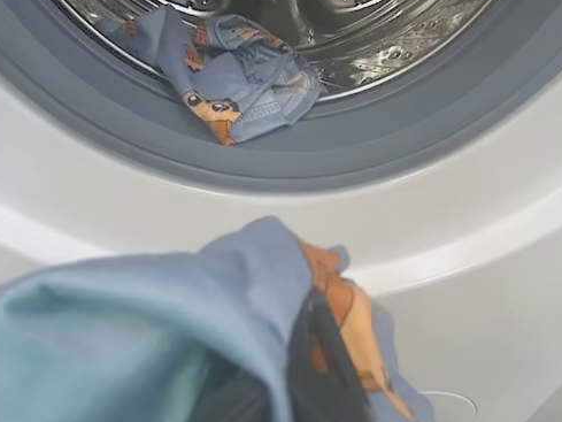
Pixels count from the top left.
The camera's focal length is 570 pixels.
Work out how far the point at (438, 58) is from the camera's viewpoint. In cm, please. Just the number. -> 35
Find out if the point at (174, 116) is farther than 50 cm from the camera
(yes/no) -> No.
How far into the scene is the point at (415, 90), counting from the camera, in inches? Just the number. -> 13
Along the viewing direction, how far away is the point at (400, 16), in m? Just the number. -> 0.59
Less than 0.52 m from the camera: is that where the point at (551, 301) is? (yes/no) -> Yes.
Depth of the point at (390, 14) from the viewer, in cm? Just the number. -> 60
